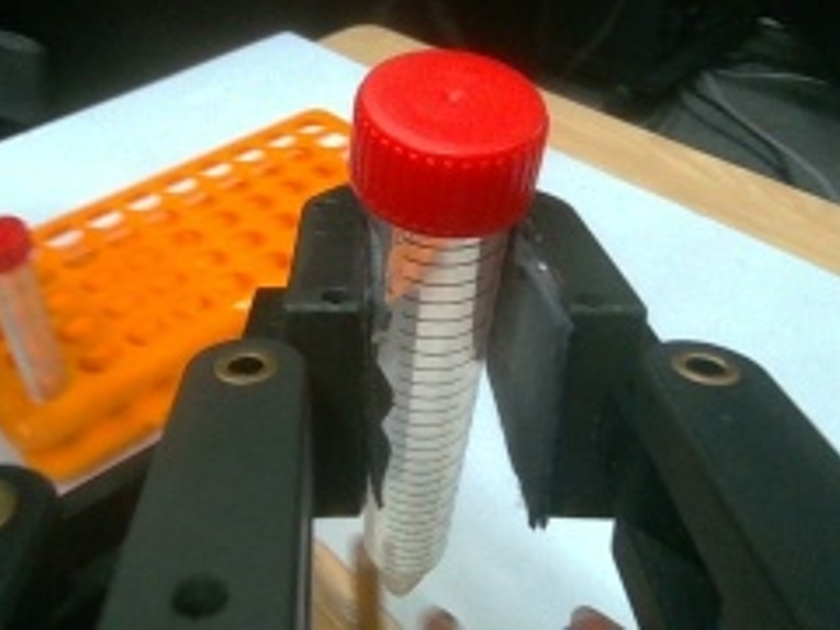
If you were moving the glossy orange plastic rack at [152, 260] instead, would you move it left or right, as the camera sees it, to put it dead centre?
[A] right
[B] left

[A]

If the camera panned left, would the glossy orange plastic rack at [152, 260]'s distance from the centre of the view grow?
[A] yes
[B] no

[B]

